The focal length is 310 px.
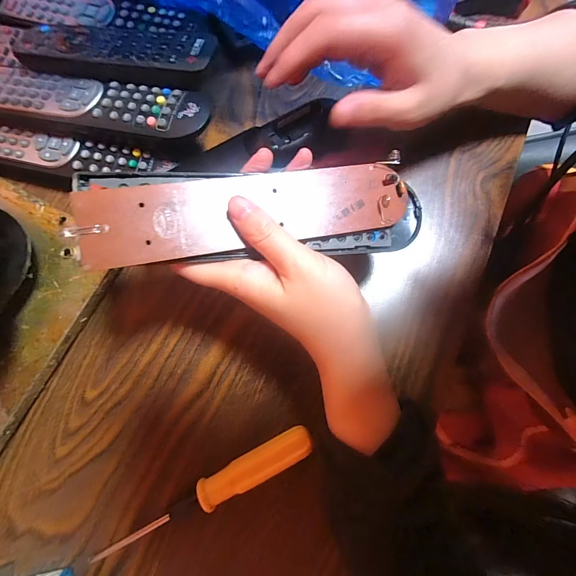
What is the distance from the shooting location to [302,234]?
0.591 ft

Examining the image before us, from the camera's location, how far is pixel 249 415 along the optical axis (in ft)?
0.747

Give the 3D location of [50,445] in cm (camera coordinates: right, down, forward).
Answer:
(-17.0, 11.2, 22.3)

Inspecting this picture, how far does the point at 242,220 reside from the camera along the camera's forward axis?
163 millimetres

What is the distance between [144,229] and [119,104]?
0.138m

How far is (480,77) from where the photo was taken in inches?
8.09

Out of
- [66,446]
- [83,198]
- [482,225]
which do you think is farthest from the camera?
[482,225]

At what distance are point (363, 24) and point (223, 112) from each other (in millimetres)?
149

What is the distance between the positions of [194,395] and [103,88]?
244 mm

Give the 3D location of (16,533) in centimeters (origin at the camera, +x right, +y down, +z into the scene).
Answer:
(-18.5, 16.7, 21.3)

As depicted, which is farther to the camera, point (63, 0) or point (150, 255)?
point (63, 0)

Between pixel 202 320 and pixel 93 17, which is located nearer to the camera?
pixel 202 320

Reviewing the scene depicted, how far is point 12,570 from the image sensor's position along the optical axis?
0.683ft

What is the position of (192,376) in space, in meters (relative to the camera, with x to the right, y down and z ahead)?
(-0.072, 0.067, 0.235)

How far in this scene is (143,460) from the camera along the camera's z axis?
22.4cm

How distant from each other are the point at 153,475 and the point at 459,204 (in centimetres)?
31.7

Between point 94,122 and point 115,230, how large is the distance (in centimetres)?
13.2

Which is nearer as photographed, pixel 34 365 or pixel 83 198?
pixel 83 198

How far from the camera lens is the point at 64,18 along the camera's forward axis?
27.7 centimetres

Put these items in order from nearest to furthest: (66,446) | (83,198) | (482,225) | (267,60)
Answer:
(83,198) → (267,60) → (66,446) → (482,225)

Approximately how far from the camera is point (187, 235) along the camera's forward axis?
0.165 meters

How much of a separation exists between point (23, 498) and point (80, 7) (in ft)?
1.308

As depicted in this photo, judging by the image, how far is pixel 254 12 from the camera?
213 mm
